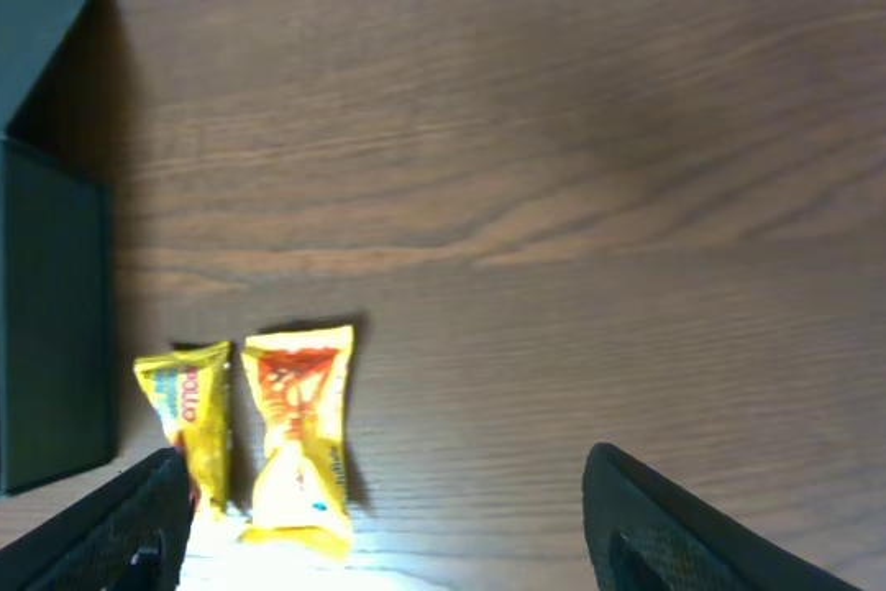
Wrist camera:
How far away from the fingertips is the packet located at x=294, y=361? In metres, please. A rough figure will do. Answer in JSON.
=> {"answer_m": 0.21}
